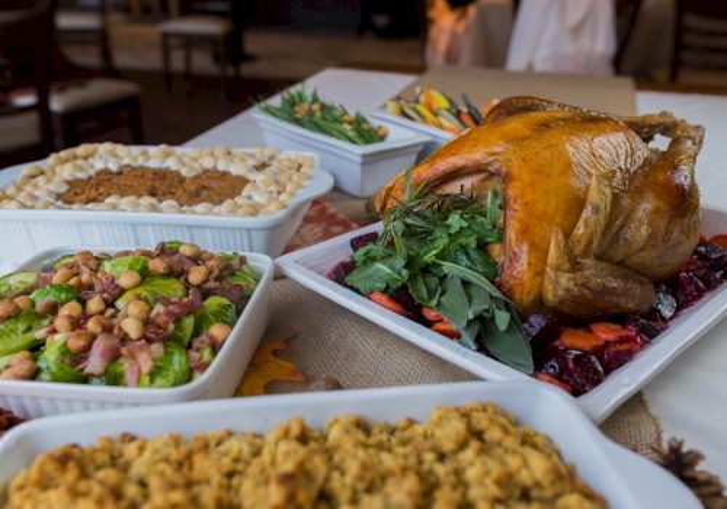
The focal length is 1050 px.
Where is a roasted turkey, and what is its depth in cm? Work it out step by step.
Location: (575, 202)
Opposite edges: (418, 165), (697, 234)
Span in pixels = sqrt((697 - 418)^2 + (234 - 165)^2) = 287 px
Physical span: about 29.7 cm
Distance from the camera = focal length * physical span / span in pixels = 1050 * 29.7 / 287 = 108.7 cm
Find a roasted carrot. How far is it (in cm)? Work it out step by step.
Location: (579, 339)
Opposite edges: (560, 335), (602, 345)
Span in pixels = sqrt((602 - 560)^2 + (345 - 335)^2) = 43 px
Physical span: about 4.2 cm
Distance from the camera = focal length * physical span / span in pixels = 1050 * 4.2 / 43 = 102.6 cm
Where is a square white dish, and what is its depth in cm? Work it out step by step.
Location: (348, 154)
Opposite edges: (263, 134), (413, 163)
Span in pixels = sqrt((413 - 263)^2 + (163 - 134)^2) = 153 px
Physical span: about 21.2 cm
Distance from the camera = focal length * physical span / span in pixels = 1050 * 21.2 / 153 = 145.5 cm
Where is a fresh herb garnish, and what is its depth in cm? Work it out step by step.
Location: (447, 268)
Opposite edges: (391, 208), (532, 368)
Span in pixels = sqrt((532 - 391)^2 + (368 - 208)^2) = 213 px
Physical span: about 21.9 cm
Distance from the camera = focal length * physical span / span in pixels = 1050 * 21.9 / 213 = 108.0 cm
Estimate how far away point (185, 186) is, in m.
1.30
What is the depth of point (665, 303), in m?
1.09
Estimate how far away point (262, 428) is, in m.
0.87
